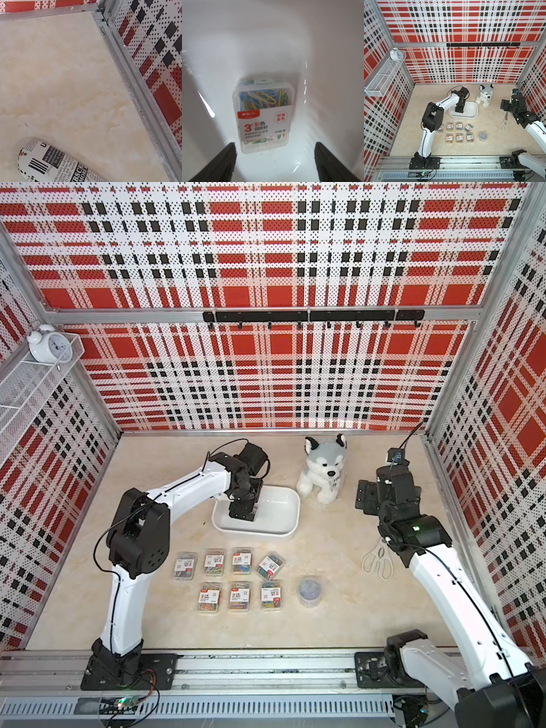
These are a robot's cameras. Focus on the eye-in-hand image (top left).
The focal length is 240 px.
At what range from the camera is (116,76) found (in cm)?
49.0

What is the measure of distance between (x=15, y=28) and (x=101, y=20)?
0.204 meters

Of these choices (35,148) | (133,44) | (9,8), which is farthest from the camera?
(133,44)

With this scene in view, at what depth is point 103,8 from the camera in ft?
2.076

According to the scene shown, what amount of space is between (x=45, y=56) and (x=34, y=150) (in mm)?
204

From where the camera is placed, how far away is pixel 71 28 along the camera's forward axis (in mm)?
533

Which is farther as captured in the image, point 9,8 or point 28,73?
point 9,8

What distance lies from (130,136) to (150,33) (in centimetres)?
22.0

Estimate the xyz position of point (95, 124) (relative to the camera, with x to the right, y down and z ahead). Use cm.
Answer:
(0.4, 5.2, 41.6)

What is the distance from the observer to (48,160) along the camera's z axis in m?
0.316

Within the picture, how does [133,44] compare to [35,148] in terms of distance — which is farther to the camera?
[133,44]

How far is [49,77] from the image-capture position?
0.445 meters

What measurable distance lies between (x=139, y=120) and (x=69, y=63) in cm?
15.2

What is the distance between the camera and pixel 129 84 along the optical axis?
519 mm

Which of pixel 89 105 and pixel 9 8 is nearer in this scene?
pixel 89 105

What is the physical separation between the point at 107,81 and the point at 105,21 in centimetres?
17.6

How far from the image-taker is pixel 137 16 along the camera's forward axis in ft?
1.913

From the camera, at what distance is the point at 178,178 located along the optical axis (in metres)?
0.435

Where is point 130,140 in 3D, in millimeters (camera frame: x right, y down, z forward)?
(57, 75, 419)

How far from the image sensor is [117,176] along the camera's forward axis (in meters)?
0.377

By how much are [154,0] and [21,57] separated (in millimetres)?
265

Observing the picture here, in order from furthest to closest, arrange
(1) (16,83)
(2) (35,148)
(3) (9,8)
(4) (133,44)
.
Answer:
(4) (133,44), (3) (9,8), (1) (16,83), (2) (35,148)

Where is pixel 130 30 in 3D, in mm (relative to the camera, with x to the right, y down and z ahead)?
(74, -120, 607)
